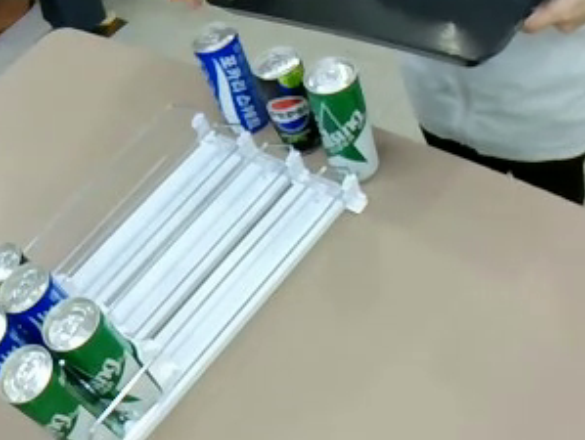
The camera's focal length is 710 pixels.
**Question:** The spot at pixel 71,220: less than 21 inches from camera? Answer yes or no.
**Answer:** no

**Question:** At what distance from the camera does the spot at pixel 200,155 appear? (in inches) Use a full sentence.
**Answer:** Along the camera's viewing axis, the spot at pixel 200,155 is 32.5 inches out.

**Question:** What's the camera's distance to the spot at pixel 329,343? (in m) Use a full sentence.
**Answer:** The spot at pixel 329,343 lies at roughly 0.633 meters from the camera.

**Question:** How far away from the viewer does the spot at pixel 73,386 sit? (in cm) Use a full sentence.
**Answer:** Relative to the camera, the spot at pixel 73,386 sits at a depth of 53.9 centimeters.

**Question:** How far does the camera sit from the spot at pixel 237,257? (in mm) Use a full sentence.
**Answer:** In camera coordinates, the spot at pixel 237,257 has a depth of 718 millimeters.

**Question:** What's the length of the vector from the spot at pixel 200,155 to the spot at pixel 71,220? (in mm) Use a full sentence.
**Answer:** Going straight from the spot at pixel 200,155 to the spot at pixel 71,220 covers 175 millimeters.

